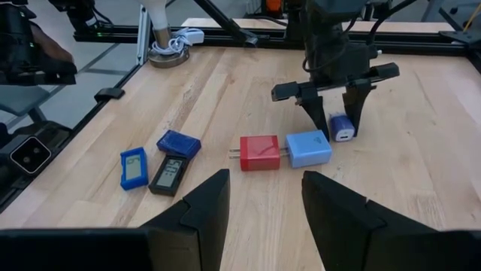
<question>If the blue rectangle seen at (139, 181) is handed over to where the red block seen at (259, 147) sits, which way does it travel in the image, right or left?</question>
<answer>Right</answer>
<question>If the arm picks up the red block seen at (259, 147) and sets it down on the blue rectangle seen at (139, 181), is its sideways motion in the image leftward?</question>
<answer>Yes</answer>
